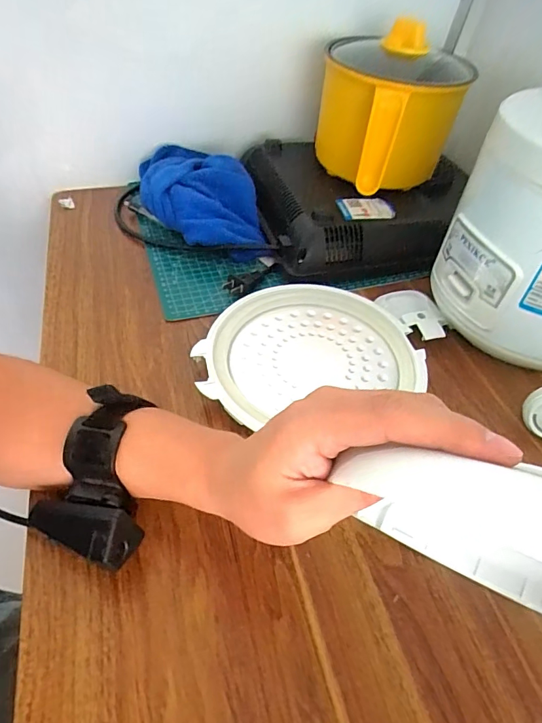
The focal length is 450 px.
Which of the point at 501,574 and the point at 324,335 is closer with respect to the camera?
the point at 501,574

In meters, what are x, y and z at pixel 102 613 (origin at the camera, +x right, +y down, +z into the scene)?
(-0.106, 0.158, 0.282)

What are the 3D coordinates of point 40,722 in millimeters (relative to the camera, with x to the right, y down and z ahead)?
(-126, 197, 246)

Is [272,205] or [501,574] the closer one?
[501,574]

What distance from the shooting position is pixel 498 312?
406mm

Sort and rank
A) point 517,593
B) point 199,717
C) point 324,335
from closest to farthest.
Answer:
1. point 199,717
2. point 517,593
3. point 324,335

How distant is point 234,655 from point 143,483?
0.384 ft

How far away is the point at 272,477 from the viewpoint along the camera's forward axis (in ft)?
0.704

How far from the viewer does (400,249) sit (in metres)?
0.531

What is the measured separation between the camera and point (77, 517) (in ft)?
0.911

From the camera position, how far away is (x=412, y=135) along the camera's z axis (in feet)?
1.632

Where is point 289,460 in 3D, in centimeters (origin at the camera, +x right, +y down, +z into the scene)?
(0.9, 4.6, 21.0)

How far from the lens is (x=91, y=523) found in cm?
27.3

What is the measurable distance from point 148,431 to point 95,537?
2.70 inches

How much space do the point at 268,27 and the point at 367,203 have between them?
21.1 centimetres

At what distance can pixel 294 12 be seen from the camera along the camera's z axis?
1.365ft

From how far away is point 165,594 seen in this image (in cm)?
29.2

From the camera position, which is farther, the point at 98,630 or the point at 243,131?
the point at 243,131

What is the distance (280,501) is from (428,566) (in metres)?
0.168

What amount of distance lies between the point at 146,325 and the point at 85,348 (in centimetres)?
6.2

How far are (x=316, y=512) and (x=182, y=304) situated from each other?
0.328 metres

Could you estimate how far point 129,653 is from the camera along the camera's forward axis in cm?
27.0

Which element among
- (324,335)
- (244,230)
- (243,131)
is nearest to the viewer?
(324,335)
